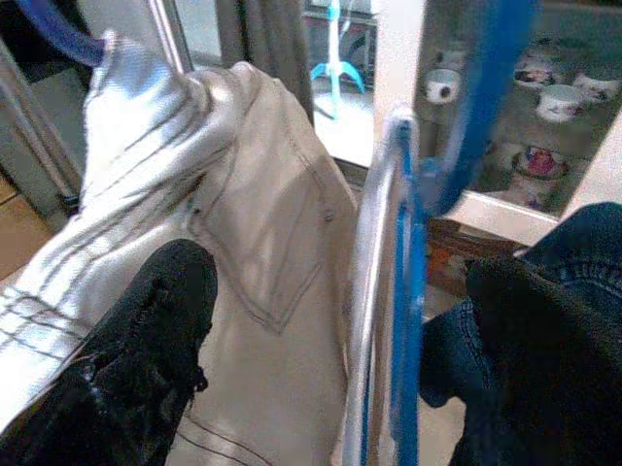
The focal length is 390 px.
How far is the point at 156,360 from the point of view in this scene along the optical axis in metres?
0.069

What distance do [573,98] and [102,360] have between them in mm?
747

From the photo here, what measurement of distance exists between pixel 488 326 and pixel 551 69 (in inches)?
27.34

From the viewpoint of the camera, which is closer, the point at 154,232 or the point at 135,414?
the point at 135,414

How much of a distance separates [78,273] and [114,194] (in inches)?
1.03

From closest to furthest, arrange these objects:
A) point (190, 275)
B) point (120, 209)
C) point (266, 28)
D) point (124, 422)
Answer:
point (124, 422) < point (190, 275) < point (120, 209) < point (266, 28)

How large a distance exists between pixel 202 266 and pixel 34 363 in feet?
0.204

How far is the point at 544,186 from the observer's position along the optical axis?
0.709 m

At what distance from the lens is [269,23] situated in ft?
3.011

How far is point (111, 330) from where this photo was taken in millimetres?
65

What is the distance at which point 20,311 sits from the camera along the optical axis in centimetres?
11.7

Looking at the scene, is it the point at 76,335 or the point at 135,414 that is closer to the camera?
the point at 135,414

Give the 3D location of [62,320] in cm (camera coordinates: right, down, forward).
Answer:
(-7.3, 2.7, 11.5)

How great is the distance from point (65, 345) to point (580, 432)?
12.3 centimetres

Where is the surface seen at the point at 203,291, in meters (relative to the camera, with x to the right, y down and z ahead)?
(-0.025, 0.015, 0.091)

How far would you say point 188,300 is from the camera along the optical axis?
0.083 m

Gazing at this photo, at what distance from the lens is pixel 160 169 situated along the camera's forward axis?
127 mm

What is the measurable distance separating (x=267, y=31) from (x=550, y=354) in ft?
3.302

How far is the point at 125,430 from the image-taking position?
61 mm

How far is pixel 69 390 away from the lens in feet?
0.184

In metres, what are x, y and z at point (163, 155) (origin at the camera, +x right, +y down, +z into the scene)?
(-0.047, -0.024, 0.128)

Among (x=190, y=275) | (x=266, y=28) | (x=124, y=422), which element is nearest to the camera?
(x=124, y=422)

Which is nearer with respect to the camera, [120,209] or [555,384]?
[555,384]
